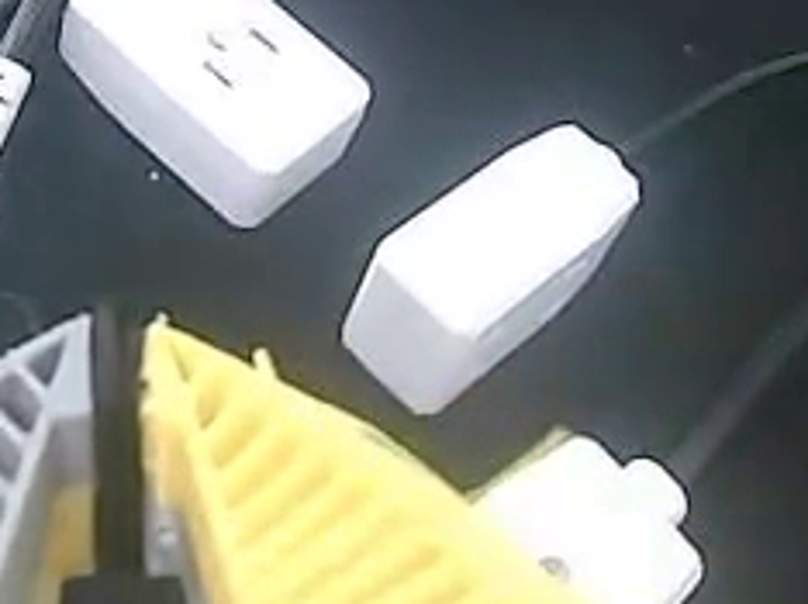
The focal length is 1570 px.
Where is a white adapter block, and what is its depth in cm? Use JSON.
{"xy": [191, 56], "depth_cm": 25.8}
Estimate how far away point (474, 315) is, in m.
0.23
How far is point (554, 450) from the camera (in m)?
0.24
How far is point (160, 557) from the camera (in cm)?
11.3
